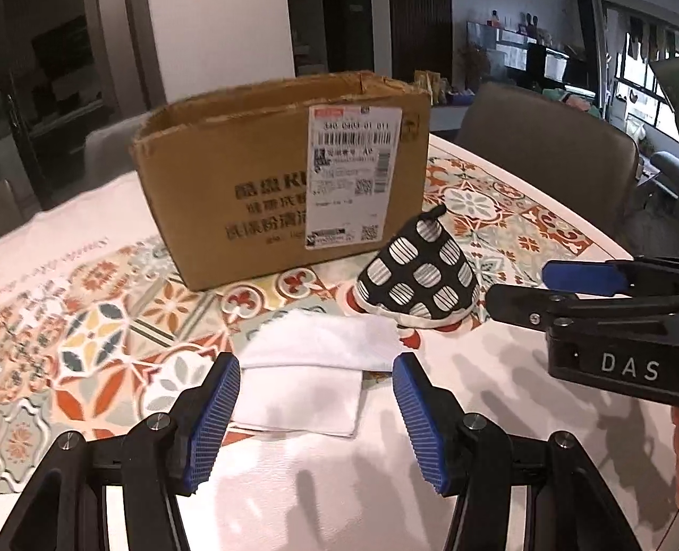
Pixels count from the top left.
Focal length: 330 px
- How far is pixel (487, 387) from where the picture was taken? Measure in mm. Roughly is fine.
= 200
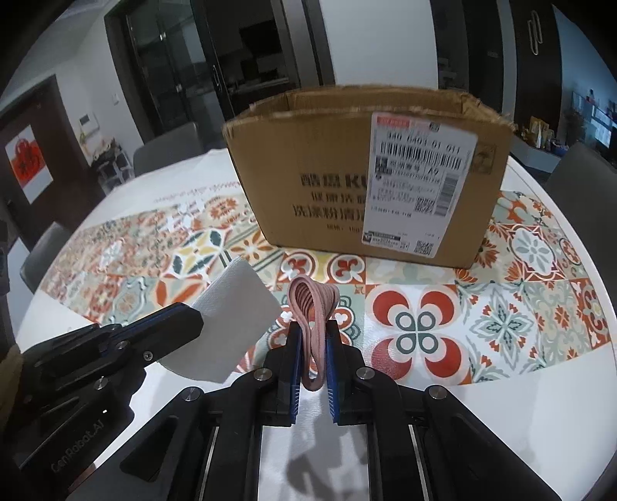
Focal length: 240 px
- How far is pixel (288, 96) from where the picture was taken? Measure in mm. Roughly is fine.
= 249
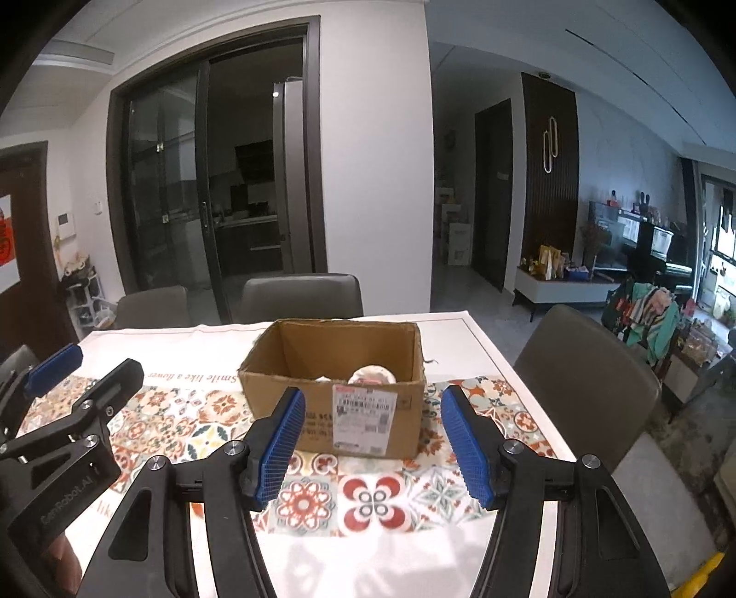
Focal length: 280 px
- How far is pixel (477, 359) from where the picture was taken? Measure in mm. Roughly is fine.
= 580
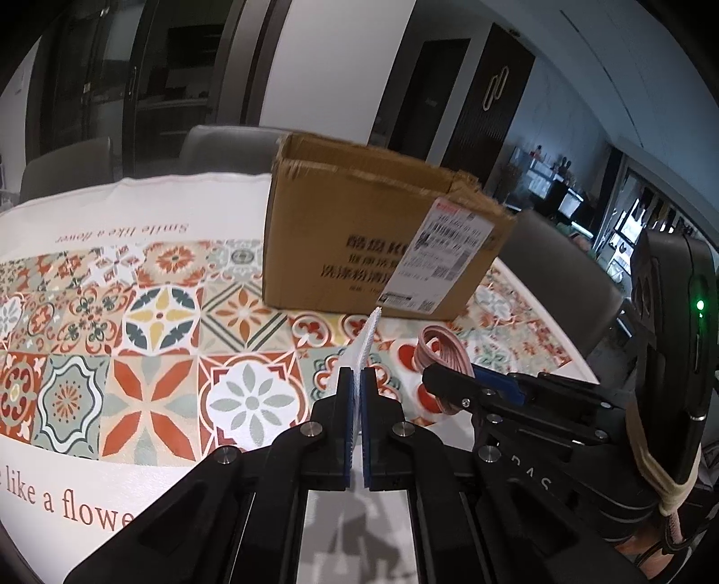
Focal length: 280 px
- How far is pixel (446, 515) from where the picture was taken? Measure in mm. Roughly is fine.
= 46
